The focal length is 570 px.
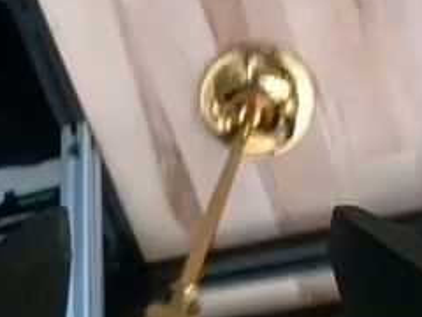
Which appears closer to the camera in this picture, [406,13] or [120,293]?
[406,13]

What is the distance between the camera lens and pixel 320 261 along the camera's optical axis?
0.361 metres

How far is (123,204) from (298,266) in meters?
0.122

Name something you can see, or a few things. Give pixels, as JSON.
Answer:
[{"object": "gold candle stick holder", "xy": [206, 231]}]

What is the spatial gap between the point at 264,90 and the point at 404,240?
24.8 centimetres

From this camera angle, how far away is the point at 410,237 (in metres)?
0.096

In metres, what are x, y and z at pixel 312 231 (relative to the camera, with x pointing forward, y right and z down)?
(0.371, 0.063, 0.046)

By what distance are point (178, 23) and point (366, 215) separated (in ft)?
0.825

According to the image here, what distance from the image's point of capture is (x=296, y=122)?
1.115ft

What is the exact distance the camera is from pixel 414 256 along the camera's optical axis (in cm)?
8.7

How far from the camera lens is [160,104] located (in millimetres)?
358

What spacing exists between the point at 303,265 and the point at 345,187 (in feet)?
0.180

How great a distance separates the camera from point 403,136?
33.6 centimetres

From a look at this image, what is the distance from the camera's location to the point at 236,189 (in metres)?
0.370

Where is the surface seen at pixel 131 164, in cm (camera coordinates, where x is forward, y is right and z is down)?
(37.9, -5.4, 0.4)

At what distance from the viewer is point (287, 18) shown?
1.061 feet
